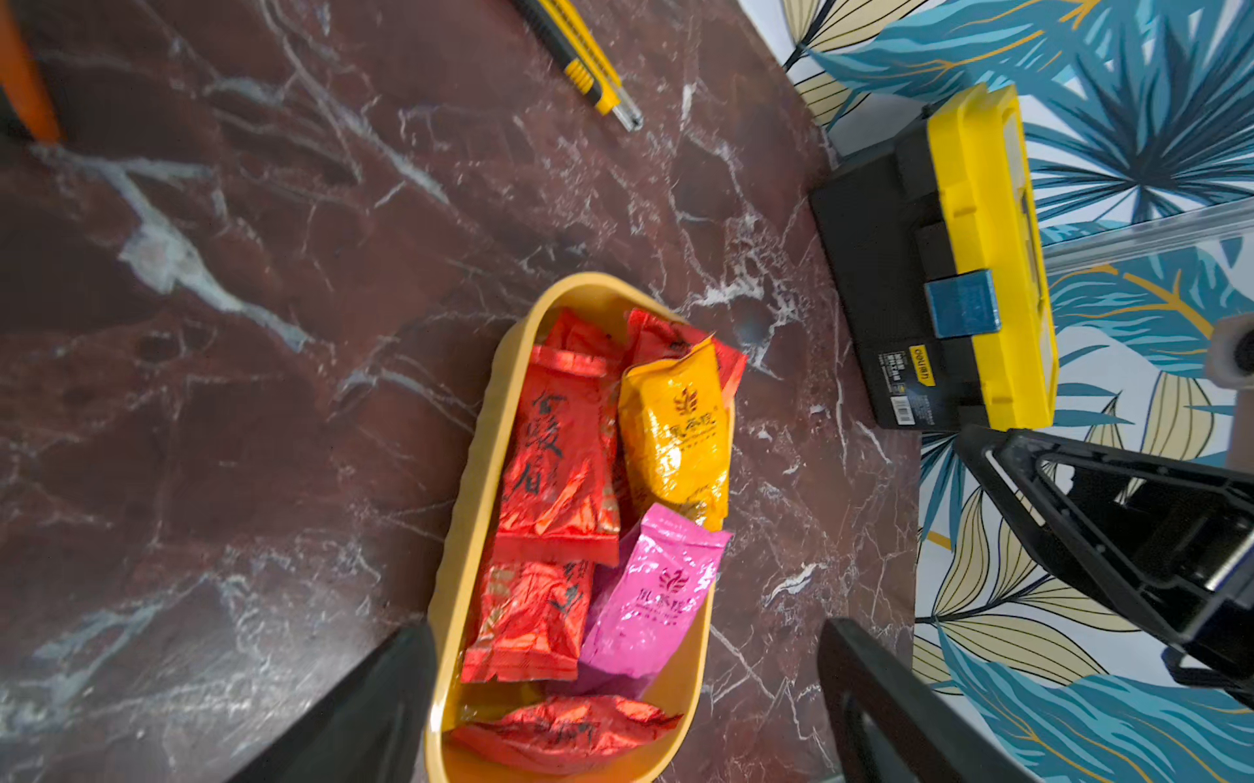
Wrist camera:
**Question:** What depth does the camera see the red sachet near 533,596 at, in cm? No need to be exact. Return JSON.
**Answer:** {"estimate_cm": 20}

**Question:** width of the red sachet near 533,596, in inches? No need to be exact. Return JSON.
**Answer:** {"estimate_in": 2}

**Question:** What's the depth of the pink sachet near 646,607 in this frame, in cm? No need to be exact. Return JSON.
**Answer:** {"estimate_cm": 22}

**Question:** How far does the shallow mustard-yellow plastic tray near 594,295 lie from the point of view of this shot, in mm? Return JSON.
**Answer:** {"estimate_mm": 244}

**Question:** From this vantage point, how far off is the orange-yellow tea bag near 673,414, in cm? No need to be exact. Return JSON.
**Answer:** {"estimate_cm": 22}

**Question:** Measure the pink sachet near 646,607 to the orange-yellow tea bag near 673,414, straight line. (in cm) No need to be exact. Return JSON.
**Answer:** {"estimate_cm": 9}

